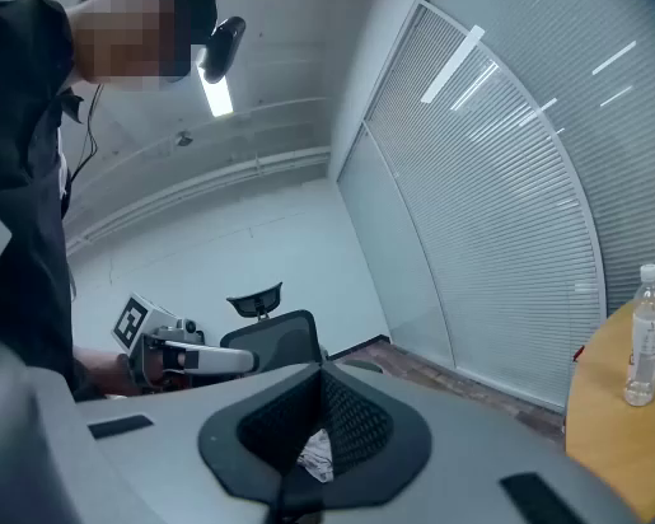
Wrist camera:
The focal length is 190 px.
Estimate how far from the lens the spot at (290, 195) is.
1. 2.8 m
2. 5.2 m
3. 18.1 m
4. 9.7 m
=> 1
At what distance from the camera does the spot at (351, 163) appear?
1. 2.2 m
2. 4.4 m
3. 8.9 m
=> 1
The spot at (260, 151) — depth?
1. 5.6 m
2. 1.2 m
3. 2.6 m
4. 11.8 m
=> 3
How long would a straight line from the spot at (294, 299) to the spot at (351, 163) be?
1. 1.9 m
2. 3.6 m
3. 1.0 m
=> 1
